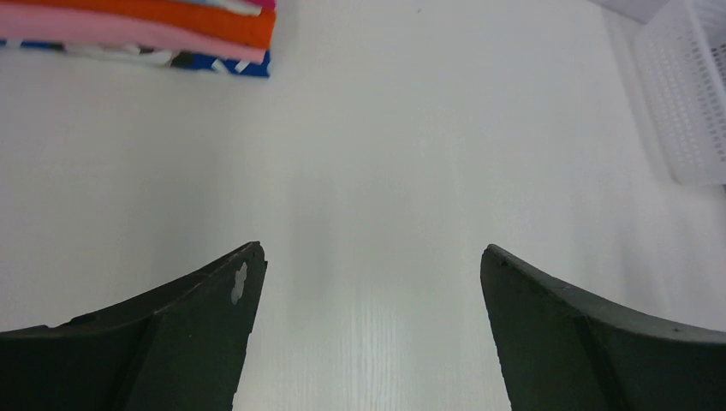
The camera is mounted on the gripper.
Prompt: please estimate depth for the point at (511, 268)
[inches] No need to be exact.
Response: 5

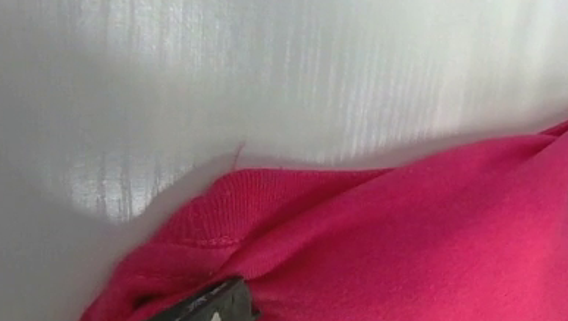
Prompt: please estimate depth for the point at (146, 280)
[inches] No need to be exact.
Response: 6

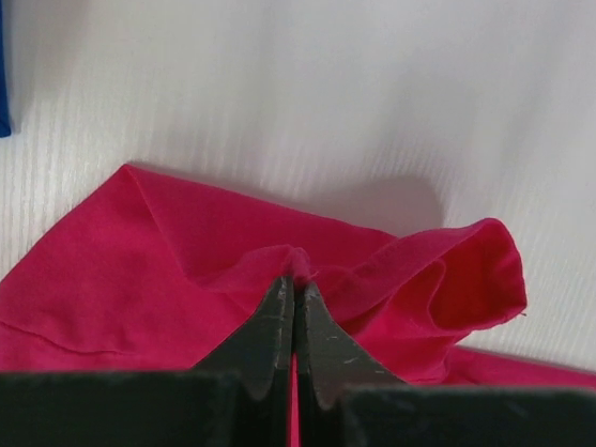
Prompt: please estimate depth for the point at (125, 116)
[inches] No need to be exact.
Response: 7

